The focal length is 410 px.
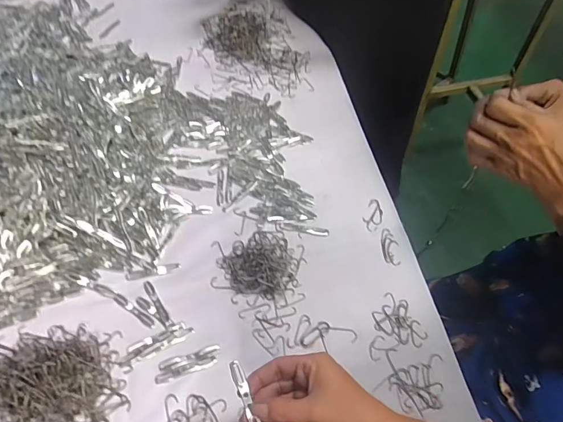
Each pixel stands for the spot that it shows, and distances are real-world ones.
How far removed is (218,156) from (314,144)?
15.9 centimetres

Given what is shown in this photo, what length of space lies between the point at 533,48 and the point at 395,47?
873 millimetres

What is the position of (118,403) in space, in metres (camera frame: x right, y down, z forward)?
(-0.180, 0.214, 0.456)

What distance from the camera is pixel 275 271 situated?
537mm

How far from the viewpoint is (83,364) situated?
47.6 cm

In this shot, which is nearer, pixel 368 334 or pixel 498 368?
pixel 368 334

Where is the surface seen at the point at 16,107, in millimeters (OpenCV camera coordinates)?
(-391, -152, 638)

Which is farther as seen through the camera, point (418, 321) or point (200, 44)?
point (200, 44)

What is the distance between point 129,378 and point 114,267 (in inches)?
6.01

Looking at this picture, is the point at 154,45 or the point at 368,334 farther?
the point at 154,45

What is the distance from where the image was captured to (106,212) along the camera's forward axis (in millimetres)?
590

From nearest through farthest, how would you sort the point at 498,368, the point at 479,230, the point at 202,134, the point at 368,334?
the point at 368,334 < the point at 498,368 < the point at 202,134 < the point at 479,230

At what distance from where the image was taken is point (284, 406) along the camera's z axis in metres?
0.332

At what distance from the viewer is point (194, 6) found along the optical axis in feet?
3.100

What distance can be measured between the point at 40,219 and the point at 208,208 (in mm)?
220

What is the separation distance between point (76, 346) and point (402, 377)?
1.260ft

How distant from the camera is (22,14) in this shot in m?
0.911

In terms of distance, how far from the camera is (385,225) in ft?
1.930

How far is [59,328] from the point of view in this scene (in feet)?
1.662

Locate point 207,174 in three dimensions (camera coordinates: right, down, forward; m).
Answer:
(-0.116, -0.057, 0.659)

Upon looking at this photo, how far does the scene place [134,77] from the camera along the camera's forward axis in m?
0.761

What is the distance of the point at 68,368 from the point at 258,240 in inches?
10.69

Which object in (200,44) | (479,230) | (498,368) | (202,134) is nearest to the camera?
(498,368)
